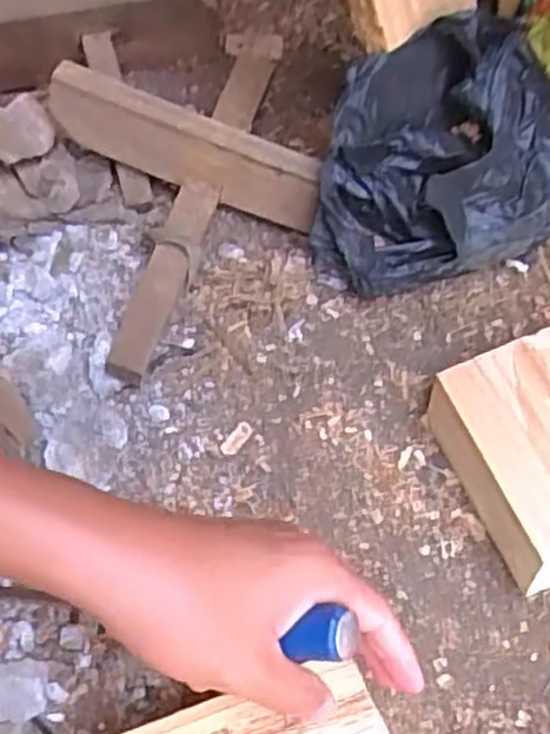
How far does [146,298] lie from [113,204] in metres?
0.10

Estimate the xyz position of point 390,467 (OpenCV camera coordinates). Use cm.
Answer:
(7.0, 6.1, 50.1)

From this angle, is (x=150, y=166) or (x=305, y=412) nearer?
(x=305, y=412)

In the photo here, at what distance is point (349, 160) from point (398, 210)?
0.04 m

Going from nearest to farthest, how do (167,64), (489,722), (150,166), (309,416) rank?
1. (489,722)
2. (309,416)
3. (150,166)
4. (167,64)

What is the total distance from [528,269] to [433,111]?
119mm

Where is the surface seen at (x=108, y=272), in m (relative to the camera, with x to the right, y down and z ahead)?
(-0.110, -0.061, 0.567)

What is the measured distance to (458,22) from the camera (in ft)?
1.60

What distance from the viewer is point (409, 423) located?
51.1 centimetres

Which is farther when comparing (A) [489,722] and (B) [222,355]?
(B) [222,355]

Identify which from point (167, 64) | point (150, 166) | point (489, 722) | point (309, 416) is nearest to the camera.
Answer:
point (489, 722)

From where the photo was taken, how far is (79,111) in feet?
1.82

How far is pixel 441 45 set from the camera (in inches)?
19.68

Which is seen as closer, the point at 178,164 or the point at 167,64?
the point at 178,164

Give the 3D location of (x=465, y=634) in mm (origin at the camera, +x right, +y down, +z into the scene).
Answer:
(108, 151, 456)

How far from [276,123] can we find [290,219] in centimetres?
9.9

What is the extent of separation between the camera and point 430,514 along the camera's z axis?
0.49 meters

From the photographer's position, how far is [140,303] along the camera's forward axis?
0.52 m

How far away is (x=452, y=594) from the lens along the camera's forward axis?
0.47 metres

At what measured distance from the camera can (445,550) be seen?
47.4 centimetres

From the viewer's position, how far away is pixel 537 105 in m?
0.56

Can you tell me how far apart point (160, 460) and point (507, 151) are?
28.7 centimetres

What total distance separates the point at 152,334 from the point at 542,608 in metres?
0.28
